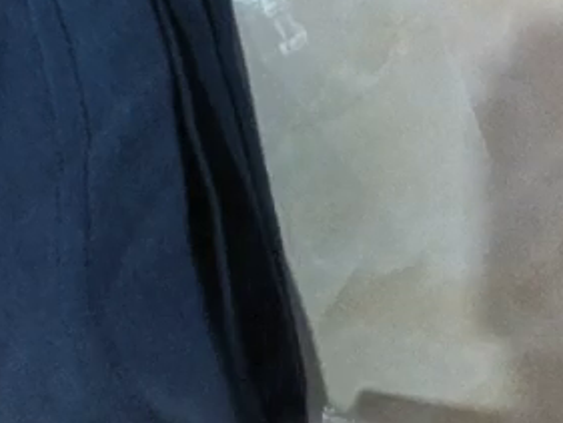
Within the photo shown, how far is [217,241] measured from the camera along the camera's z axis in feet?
0.369

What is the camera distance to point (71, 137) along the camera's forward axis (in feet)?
0.354

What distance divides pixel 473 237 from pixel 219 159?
4.5 cm

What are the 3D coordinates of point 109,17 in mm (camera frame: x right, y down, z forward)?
(-27, -31, 104)

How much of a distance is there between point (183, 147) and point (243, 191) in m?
0.013

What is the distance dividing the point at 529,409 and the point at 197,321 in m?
0.063

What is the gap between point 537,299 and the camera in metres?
0.114

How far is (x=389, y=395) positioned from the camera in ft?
0.401

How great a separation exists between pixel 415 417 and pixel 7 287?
78 mm

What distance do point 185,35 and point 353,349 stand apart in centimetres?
6.2

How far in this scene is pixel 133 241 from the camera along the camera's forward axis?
11.0cm

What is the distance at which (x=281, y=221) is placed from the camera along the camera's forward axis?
4.64 inches

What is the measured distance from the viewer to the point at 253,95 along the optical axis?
11.4 cm

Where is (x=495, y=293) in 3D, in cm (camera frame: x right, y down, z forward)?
(3.7, 1.5, 11.5)

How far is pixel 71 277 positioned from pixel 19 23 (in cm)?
4.4

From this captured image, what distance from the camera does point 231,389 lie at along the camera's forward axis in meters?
0.115

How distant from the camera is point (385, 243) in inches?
4.56

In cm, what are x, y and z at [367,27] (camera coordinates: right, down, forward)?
(1.4, -3.0, 10.8)
